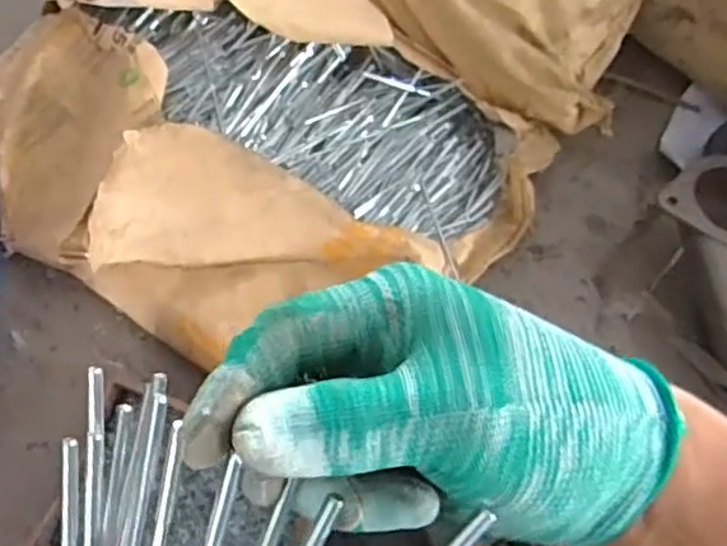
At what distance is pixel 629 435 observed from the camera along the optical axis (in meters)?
0.235

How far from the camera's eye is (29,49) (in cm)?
81.4

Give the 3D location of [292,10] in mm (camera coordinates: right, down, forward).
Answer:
(-79, -296, 784)

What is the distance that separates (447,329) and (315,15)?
0.647m

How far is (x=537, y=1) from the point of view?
826mm

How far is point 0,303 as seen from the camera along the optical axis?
78.8 centimetres

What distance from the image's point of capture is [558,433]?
22.3cm

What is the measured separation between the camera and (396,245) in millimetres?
782

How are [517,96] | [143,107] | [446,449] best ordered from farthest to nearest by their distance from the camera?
[517,96] → [143,107] → [446,449]

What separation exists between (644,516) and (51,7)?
2.826ft

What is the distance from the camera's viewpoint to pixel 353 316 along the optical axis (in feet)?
0.774

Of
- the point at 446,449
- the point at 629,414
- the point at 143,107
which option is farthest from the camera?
the point at 143,107

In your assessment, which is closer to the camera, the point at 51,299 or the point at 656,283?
the point at 51,299

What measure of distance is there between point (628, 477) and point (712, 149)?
805mm

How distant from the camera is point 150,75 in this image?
31.54 inches

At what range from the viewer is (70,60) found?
797 mm

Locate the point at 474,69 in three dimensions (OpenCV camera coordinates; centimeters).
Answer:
(12.8, -23.9, 85.0)

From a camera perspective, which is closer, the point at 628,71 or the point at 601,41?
the point at 601,41

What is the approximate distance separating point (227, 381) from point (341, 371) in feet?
0.151

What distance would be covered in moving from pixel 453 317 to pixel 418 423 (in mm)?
38

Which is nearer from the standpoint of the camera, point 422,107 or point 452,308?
point 452,308

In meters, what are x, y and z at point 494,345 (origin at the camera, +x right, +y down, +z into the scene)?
(0.038, 0.021, 0.230)

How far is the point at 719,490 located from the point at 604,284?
2.150ft
